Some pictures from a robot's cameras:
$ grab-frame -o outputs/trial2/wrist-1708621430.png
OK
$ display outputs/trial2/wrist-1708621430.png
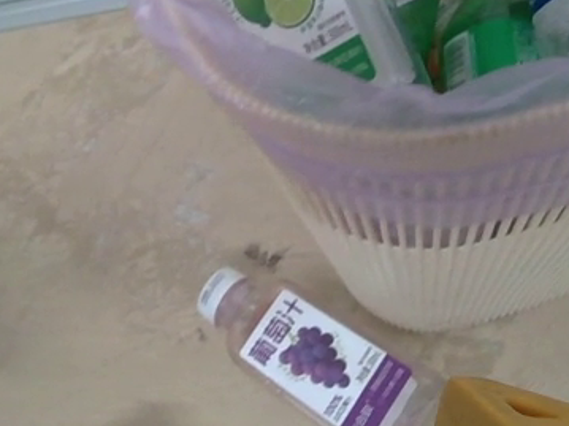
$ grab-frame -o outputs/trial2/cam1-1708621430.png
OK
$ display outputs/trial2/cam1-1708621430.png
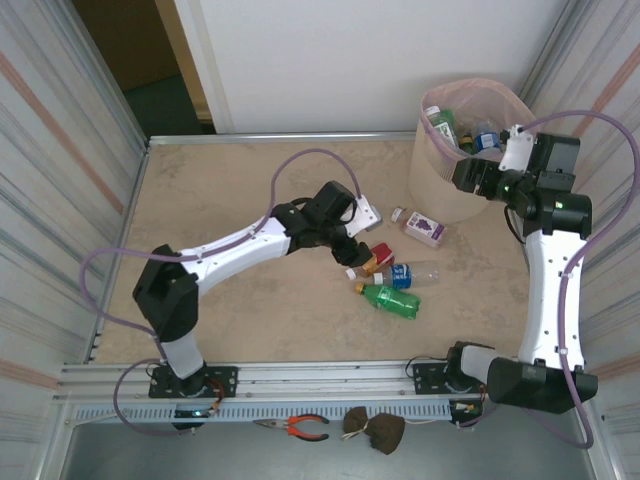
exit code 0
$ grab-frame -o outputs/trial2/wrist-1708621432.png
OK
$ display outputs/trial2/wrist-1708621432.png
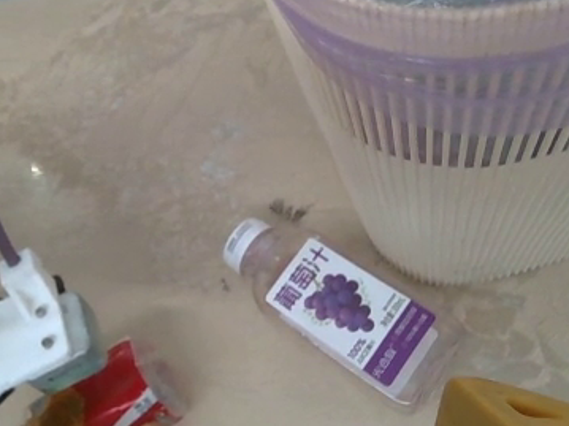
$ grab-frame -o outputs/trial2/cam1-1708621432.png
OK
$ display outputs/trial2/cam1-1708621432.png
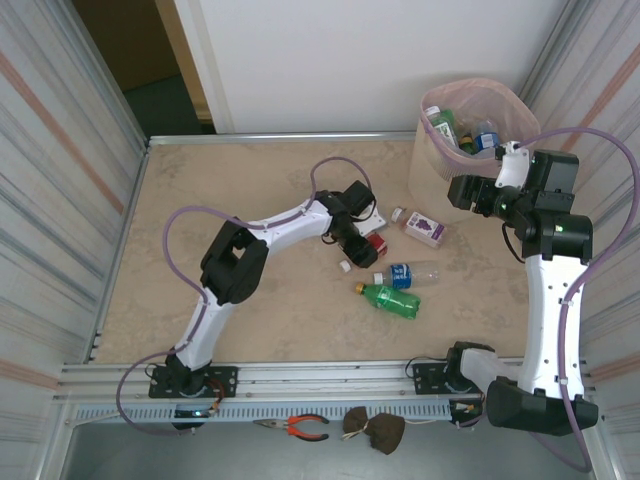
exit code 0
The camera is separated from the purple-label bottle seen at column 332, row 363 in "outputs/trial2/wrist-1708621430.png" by 391 millimetres.
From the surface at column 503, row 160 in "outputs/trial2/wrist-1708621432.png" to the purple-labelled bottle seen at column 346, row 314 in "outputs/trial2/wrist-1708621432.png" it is 173 millimetres.
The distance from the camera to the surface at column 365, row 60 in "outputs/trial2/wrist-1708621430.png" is 255 millimetres.
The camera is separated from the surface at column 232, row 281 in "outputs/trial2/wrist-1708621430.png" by 424 millimetres.
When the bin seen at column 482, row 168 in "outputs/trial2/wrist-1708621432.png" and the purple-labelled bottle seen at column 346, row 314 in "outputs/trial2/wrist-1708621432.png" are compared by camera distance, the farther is the purple-labelled bottle.
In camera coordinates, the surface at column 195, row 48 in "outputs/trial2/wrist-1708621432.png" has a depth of 562 millimetres.
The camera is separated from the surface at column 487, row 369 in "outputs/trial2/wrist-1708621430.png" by 413 millimetres.
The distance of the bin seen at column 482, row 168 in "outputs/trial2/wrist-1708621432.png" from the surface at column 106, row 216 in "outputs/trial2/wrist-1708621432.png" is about 333 millimetres.
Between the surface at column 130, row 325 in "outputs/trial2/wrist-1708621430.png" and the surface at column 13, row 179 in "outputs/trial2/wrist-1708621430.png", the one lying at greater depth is the surface at column 13, row 179 in "outputs/trial2/wrist-1708621430.png".
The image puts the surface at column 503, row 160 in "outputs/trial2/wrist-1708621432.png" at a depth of 255 millimetres.
